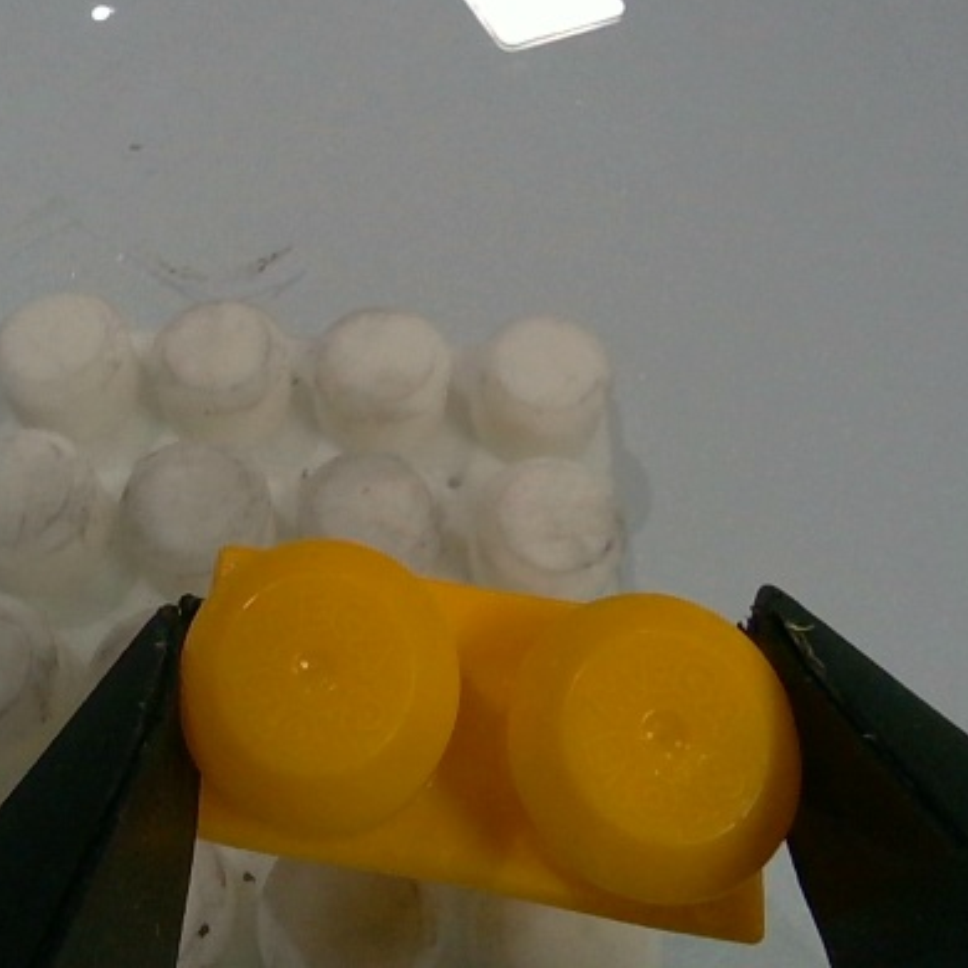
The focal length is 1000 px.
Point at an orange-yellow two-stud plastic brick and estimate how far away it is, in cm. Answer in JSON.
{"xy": [591, 758], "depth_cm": 8.2}
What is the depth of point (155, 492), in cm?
17.4
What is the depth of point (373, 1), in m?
0.295
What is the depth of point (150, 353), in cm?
19.9
